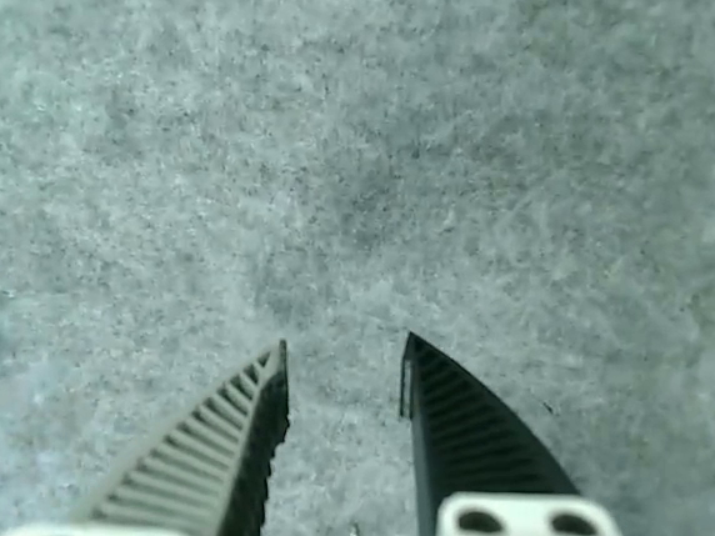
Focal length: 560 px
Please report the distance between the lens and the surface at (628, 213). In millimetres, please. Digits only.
169

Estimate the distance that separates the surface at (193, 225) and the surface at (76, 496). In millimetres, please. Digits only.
99

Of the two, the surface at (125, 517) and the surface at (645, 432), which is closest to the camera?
surface at (125, 517)

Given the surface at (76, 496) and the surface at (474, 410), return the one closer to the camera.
surface at (474, 410)

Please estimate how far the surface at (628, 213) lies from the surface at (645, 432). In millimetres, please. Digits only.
73

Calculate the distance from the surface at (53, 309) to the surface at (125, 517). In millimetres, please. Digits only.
110

